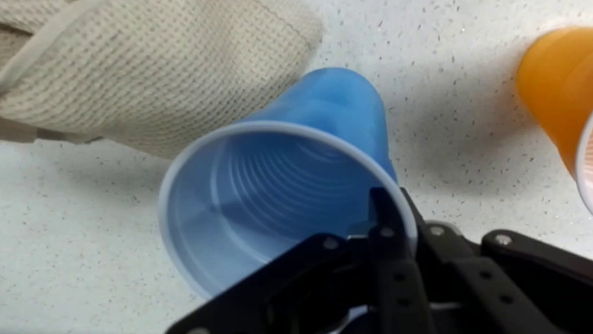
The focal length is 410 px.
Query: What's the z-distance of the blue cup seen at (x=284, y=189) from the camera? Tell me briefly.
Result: The blue cup seen at (x=284, y=189) sits about 210 millimetres away.
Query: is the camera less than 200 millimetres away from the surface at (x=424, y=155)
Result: No.
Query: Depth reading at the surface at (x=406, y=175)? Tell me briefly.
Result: Maybe 300 millimetres.
